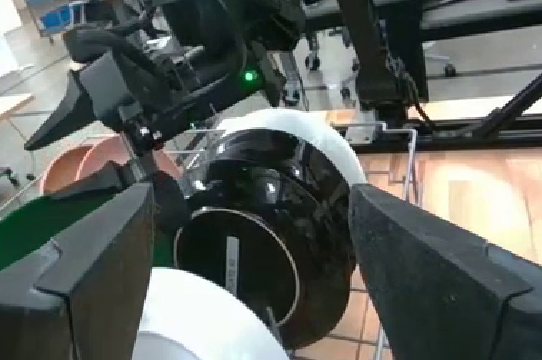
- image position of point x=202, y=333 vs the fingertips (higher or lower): Lower.
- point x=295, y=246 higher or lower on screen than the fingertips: Lower.
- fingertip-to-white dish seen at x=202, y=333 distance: 24.6 centimetres.
